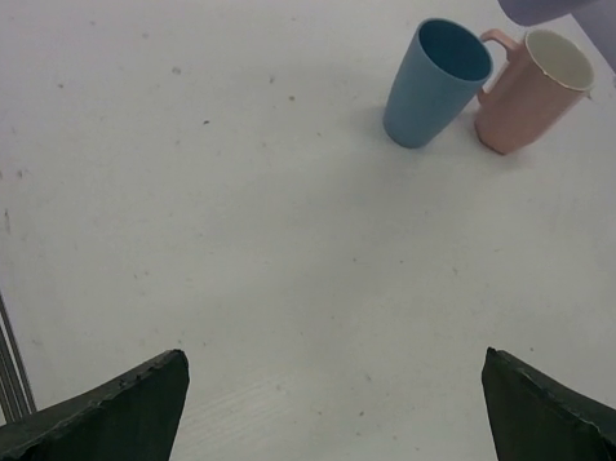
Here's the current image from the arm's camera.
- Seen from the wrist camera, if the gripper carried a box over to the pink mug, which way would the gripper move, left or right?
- Right.
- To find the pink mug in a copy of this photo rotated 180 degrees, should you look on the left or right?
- Left.
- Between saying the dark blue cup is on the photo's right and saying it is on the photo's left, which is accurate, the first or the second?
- The first.
